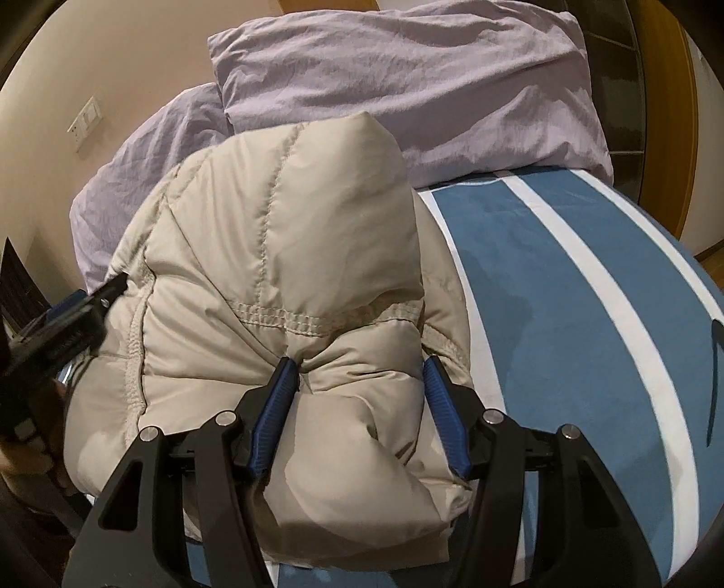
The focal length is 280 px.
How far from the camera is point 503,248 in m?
0.231

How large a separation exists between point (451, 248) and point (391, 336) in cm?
17.9

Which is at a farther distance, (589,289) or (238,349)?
(589,289)

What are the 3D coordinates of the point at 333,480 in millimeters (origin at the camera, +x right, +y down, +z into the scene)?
(-7, 51, 64)

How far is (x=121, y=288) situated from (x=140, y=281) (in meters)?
0.021

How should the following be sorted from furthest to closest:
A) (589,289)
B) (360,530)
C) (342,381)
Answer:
(589,289) > (342,381) > (360,530)

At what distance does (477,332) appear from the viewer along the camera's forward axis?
18.0cm

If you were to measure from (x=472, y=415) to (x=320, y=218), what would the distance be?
0.283 ft

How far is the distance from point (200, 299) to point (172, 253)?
0.037 meters

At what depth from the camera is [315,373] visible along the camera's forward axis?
102 millimetres

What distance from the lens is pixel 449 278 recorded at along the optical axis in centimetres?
14.0

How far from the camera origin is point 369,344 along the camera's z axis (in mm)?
100

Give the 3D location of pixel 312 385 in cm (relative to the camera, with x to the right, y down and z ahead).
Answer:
(-1.8, 3.5, 10.2)

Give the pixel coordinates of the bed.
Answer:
[565,316]

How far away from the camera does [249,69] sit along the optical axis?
0.296 m

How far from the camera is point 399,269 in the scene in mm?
107

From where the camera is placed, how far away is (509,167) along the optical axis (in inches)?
12.88

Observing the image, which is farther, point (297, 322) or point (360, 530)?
point (297, 322)
